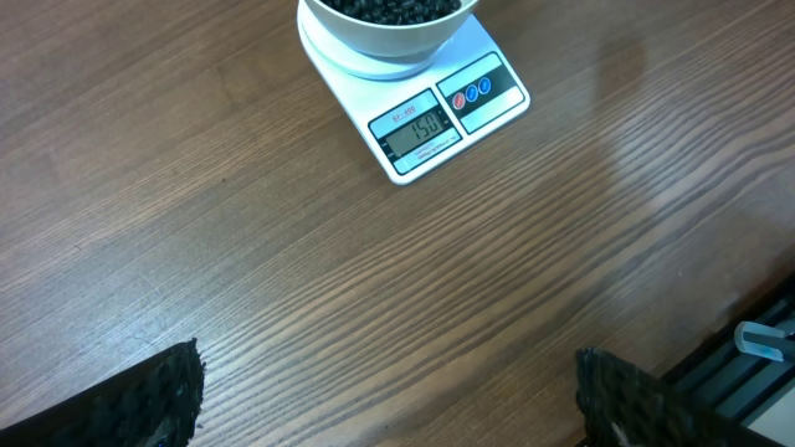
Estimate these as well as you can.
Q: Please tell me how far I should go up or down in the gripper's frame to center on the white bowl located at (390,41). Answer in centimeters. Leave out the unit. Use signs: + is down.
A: -6.3
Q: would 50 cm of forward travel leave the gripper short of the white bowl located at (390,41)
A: no
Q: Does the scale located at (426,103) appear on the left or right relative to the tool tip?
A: right
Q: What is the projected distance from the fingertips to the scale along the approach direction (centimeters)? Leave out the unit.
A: 29.4
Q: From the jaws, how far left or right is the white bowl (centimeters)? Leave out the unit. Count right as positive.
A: -0.6
